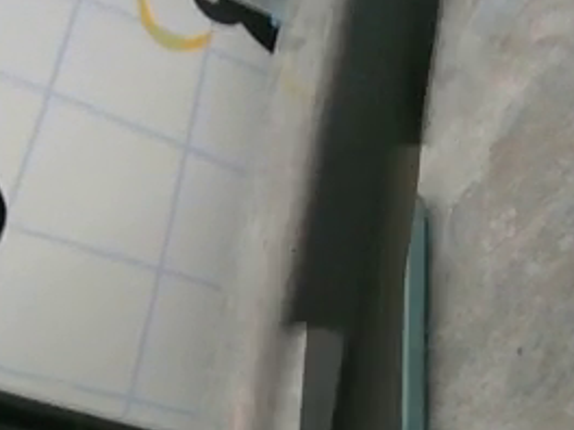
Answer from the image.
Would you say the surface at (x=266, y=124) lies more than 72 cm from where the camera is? No
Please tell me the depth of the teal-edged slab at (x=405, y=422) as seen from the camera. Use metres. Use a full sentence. The distance between the lens and the teal-edged slab at (x=405, y=422) is 0.243 m.
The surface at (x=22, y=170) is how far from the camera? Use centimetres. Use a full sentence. The surface at (x=22, y=170) is at a depth of 52.6 cm.
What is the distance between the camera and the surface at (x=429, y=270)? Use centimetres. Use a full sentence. The surface at (x=429, y=270) has a depth from the camera of 27.5 cm.
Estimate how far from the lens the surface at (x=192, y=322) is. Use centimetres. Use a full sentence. In camera coordinates, the surface at (x=192, y=322) has a depth of 54.1 cm.
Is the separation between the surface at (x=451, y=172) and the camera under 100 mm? No
